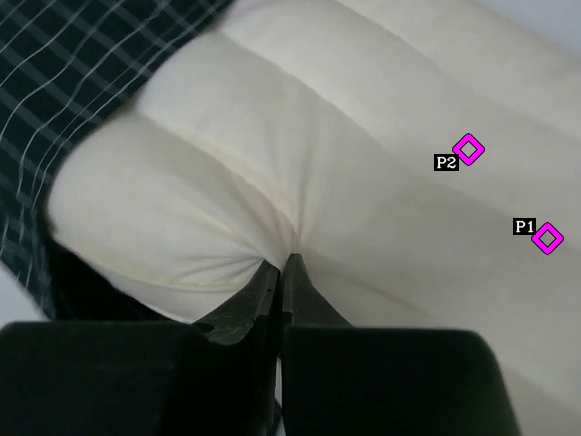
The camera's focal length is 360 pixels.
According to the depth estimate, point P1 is 21.3 cm from the camera.
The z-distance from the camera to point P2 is 22.1 cm.
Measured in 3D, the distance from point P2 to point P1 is 7.1 cm.
